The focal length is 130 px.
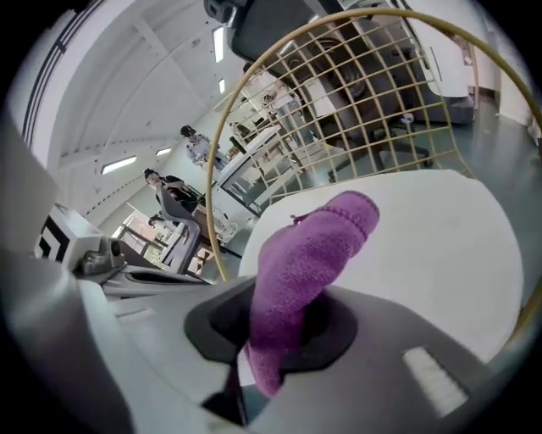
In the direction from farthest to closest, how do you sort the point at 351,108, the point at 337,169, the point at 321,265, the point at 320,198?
1. the point at 337,169
2. the point at 351,108
3. the point at 320,198
4. the point at 321,265

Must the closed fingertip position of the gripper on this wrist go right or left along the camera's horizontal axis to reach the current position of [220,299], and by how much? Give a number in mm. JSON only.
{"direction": "left", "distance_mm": 22}

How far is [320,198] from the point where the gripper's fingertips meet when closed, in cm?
18.1

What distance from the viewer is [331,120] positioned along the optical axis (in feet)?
1.417

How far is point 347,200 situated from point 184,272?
88.5 cm

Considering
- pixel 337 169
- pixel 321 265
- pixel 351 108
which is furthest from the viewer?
pixel 337 169

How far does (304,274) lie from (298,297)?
0.013 meters

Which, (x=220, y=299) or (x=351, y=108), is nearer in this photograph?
(x=220, y=299)

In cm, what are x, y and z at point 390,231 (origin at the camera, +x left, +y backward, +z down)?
(-15.1, -12.9, 2.1)

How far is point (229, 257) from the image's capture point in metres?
1.114

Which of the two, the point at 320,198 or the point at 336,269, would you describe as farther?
the point at 320,198

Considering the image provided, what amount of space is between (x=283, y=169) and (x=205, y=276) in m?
1.367

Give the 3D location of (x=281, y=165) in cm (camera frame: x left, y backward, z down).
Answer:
(-8.0, -120.2, -48.6)

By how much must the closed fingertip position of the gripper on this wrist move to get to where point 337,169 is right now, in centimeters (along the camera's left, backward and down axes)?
(-42.2, -64.3, -34.6)

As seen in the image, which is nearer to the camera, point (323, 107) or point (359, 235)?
point (359, 235)

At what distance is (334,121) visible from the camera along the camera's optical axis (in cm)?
42.5

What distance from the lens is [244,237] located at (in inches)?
44.93

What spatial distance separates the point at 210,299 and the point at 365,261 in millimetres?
168

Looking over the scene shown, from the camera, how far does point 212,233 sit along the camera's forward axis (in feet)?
0.792

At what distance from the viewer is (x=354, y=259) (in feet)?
0.472

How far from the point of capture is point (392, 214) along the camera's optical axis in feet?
0.448

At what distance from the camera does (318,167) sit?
103.1 cm

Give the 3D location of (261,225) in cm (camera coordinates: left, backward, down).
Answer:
(2.5, -26.0, 2.2)

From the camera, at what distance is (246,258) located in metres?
0.227

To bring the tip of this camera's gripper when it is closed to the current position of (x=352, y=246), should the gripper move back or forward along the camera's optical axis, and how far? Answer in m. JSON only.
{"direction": "back", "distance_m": 0.048}

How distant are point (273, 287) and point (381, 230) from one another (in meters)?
0.164

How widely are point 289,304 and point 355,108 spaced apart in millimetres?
281
